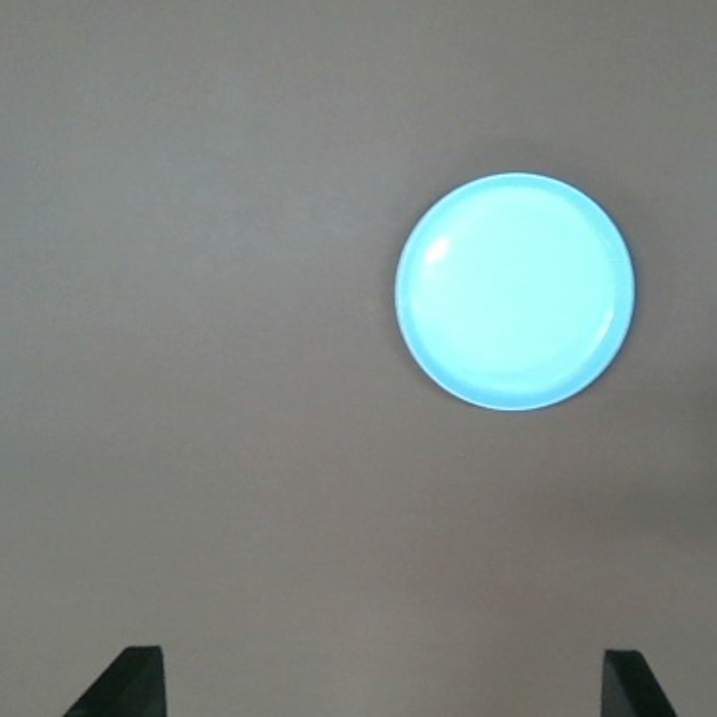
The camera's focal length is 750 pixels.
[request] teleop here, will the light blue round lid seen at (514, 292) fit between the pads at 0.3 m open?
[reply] Yes.
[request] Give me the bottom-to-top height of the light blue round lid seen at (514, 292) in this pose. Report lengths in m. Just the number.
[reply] 0.016
